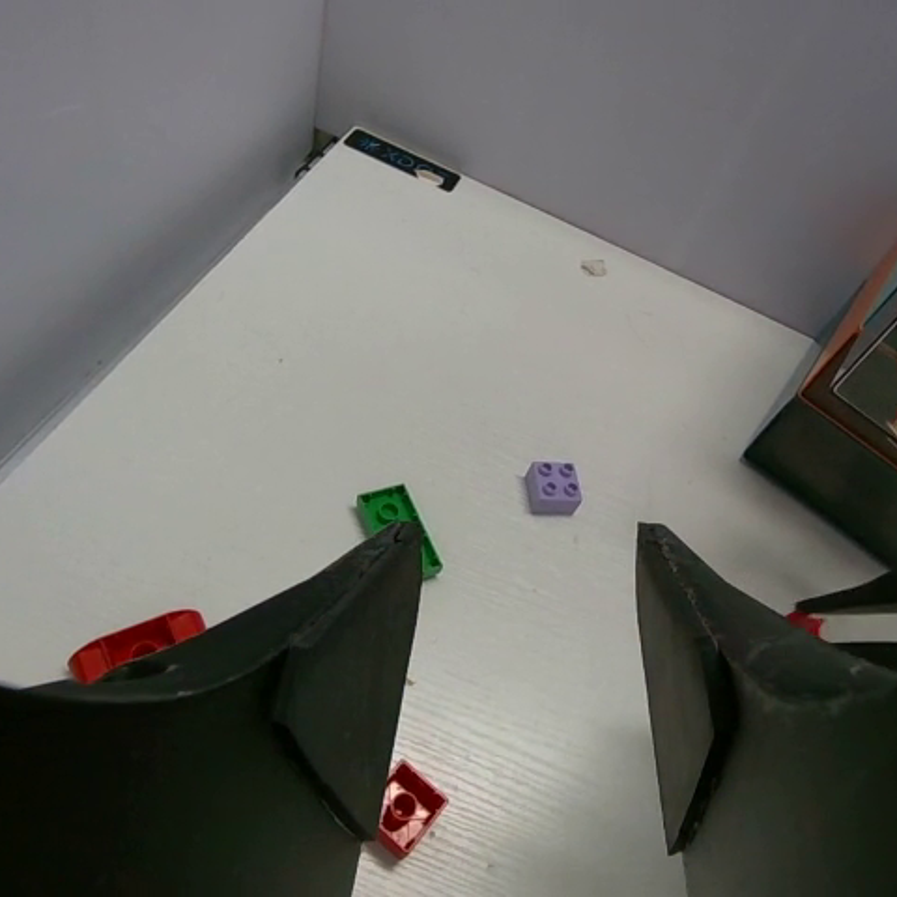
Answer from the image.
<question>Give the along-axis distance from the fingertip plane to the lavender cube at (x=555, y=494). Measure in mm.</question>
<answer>217 millimetres.</answer>
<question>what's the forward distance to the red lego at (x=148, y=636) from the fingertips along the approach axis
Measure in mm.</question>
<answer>78 millimetres.</answer>
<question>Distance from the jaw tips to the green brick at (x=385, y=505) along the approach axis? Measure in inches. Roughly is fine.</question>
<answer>7 inches.</answer>
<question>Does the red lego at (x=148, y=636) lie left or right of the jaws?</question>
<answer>Left.</answer>
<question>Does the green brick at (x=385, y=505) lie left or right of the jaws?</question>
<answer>Left.</answer>
